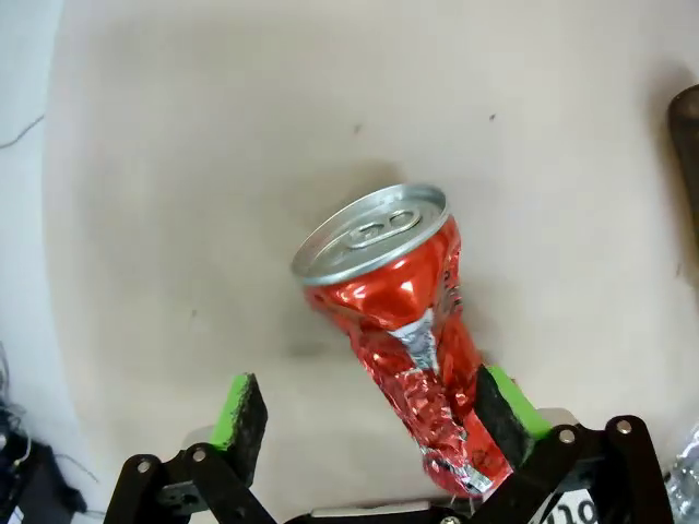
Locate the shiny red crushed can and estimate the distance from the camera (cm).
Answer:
(400,289), 10.9 cm

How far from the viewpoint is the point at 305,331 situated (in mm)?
162

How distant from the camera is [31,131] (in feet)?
0.401

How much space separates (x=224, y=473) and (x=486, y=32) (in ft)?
0.542

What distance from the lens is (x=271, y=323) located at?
0.159 m

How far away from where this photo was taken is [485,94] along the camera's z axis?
13.4 centimetres

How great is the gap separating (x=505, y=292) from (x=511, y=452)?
0.077 metres

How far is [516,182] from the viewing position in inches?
5.75

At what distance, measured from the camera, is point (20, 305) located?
0.148 metres

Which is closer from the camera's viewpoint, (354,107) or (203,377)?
(354,107)

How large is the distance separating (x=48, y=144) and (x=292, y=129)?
0.105 meters

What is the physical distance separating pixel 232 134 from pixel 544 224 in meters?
0.129

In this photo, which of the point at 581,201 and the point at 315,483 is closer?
the point at 581,201

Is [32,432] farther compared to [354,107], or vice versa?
[32,432]

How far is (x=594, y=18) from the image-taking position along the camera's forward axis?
0.122m

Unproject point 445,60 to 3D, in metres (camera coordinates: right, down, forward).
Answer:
(0.035, -0.076, 0.128)

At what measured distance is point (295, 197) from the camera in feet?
0.467

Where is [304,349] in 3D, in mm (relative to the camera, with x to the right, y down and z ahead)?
(-19, 35, 165)
